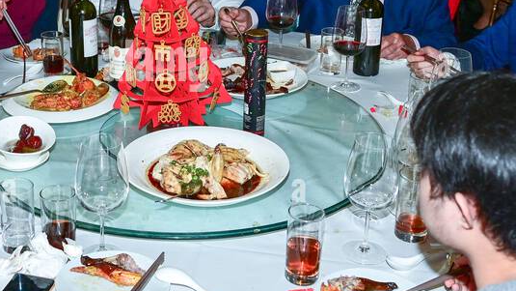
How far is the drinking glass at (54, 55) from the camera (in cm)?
278.9
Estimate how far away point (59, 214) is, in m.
1.777
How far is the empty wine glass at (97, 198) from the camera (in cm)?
179.9
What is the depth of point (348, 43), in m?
2.729
